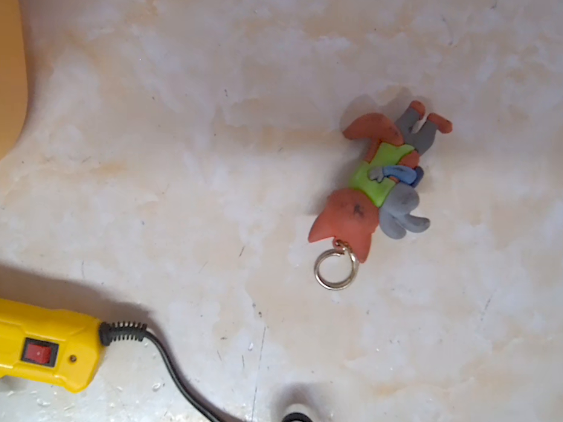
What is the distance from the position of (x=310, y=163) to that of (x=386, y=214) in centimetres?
4.6

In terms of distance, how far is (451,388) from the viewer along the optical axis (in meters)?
0.229

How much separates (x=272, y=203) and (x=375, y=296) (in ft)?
0.240

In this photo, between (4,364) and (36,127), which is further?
(36,127)

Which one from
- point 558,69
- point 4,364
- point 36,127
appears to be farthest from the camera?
point 558,69

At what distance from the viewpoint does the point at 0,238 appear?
19.7 cm

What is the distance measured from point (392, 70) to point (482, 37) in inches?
1.92

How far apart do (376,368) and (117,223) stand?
158 mm

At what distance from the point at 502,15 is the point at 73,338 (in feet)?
0.863

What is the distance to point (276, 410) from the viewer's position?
8.56 inches

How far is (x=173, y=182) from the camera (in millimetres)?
207

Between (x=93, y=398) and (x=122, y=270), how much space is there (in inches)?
2.66

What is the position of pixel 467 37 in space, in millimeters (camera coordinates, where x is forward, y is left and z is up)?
(225, -94, 82)

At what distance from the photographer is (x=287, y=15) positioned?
0.697 ft

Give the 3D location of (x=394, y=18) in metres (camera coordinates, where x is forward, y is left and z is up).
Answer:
(0.220, -0.056, 0.091)

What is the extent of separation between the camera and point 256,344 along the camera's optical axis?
0.706 ft

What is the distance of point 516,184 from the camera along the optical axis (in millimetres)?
230

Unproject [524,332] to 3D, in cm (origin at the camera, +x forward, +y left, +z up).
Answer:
(23.3, -13.2, -6.3)

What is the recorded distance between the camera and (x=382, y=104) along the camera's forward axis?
22.0 centimetres

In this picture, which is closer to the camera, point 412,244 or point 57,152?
point 57,152

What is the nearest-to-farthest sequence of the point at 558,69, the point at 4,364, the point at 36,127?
1. the point at 4,364
2. the point at 36,127
3. the point at 558,69

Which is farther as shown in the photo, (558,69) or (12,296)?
(558,69)

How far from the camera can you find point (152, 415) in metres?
0.209
